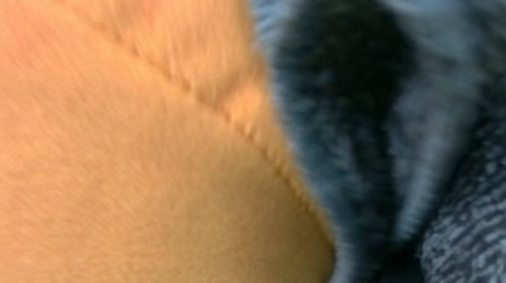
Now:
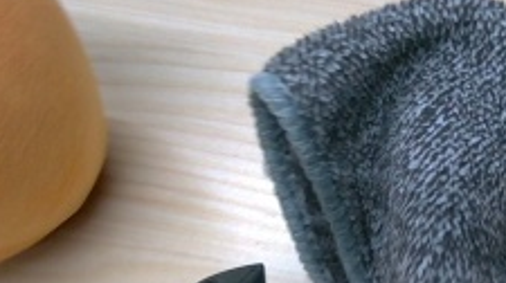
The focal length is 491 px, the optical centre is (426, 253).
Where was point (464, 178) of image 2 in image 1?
moved
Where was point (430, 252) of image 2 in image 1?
moved
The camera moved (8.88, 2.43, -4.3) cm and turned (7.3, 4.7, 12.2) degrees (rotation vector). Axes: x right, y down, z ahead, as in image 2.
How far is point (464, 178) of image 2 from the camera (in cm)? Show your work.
Same point in image 1: it moved, so can't triangulate
Estimated depth: about 10.0 cm
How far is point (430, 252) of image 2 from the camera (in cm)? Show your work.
Same point in image 1: it moved, so can't triangulate
Estimated depth: about 9.6 cm
